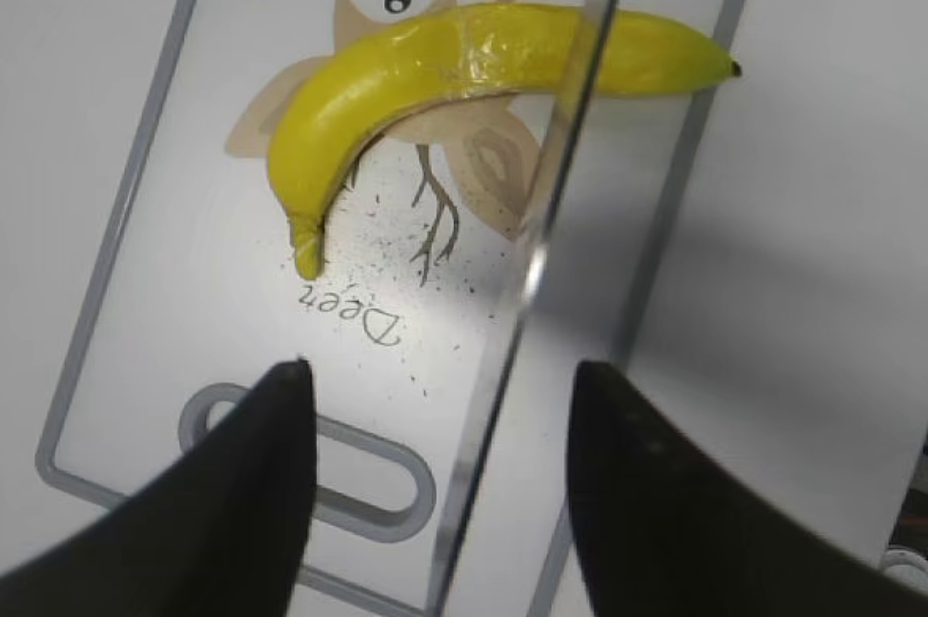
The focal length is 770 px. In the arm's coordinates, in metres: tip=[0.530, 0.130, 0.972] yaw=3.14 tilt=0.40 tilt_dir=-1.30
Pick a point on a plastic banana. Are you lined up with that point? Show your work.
Plastic banana: at (489, 49)
Where the gripper would land: (489, 307)
Offset right in the picture: about 0.001 m
Offset up in the picture: about 0.099 m
Picture right, in the arm's axes = (cos(yaw), sin(yaw)) = (cos(3.14), sin(3.14)) = (-1.000, 0.002)
Picture up, in the arm's axes = (-sin(yaw), cos(yaw)) = (-0.002, -1.000)
Move = offset right * picture right + offset up * picture up = 0.001 * (-1.000, 0.002) + 0.099 * (-0.002, -1.000) = (-0.001, -0.099) m
Goal = tip + move = (0.530, 0.130) + (-0.001, -0.099) = (0.529, 0.031) m
Distance to move = sqrt((-0.001)^2 + (-0.099)^2) = 0.099 m
Lined up (within 0.02 m)? 0.099 >= 0.02, so no
